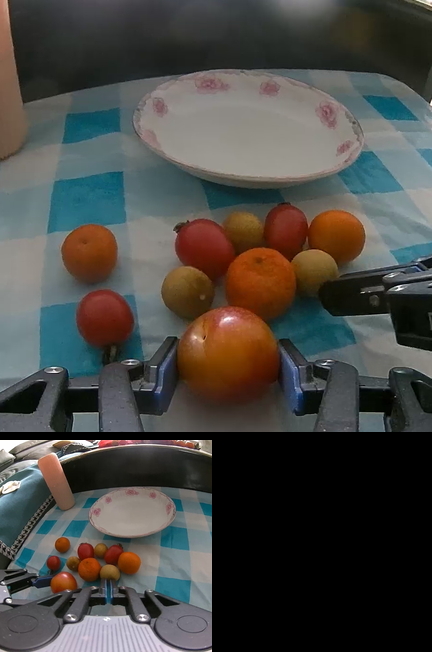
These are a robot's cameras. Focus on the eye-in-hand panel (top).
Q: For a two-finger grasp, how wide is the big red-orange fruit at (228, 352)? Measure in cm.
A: Somewhere near 3.9 centimeters.
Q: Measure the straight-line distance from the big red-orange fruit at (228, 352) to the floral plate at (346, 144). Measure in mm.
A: That's roughly 208 millimeters.
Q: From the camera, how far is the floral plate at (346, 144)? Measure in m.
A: Close to 0.260 meters.
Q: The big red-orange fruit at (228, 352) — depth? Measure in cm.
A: Roughly 12.5 centimeters from the viewpoint.
